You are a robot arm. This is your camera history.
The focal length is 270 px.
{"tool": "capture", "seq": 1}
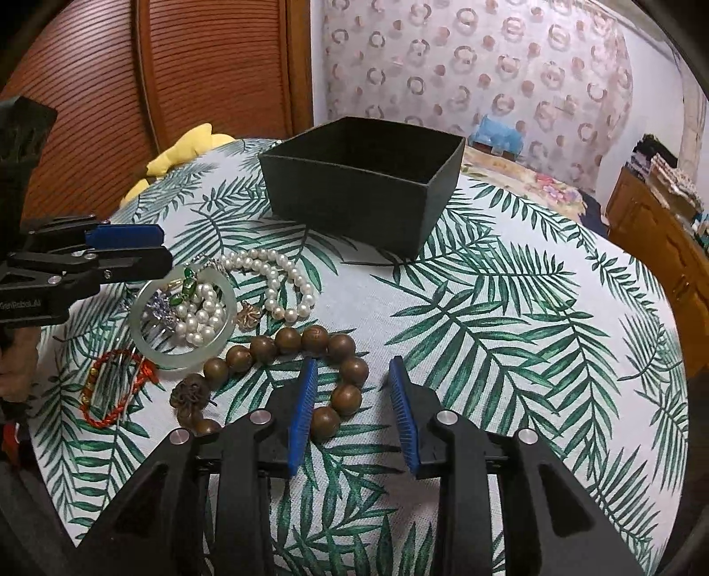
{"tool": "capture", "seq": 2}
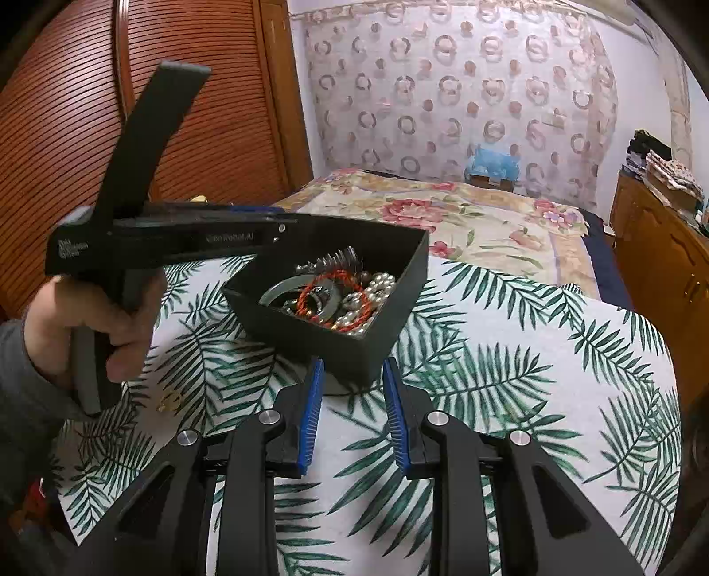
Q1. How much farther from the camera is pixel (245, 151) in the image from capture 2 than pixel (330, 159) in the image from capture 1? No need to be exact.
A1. 777 millimeters

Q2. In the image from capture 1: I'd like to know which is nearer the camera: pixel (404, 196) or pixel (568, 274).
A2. pixel (404, 196)

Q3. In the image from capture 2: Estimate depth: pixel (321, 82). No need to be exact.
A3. approx. 1689 millimeters

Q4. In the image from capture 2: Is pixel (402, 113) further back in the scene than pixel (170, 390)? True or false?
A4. true

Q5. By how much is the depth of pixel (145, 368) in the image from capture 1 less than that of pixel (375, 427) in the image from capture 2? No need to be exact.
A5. 37 millimeters

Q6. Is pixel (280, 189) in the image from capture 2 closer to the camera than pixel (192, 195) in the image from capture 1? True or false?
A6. false

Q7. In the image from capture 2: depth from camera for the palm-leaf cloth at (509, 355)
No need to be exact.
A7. approx. 183 millimeters

